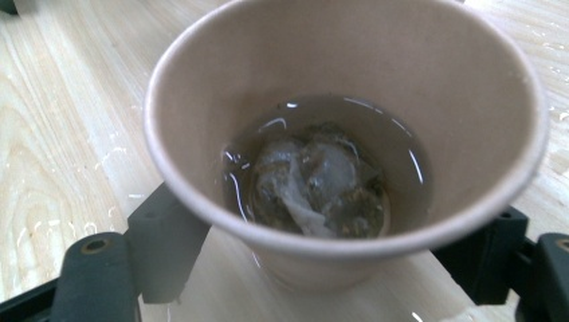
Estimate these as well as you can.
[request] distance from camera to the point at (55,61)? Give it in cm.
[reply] 21.3
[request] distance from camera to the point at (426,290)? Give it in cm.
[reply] 10.8
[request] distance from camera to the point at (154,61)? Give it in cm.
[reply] 20.4
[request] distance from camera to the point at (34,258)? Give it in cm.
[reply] 12.7
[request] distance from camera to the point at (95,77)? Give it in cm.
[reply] 19.9
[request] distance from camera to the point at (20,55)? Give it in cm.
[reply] 22.1
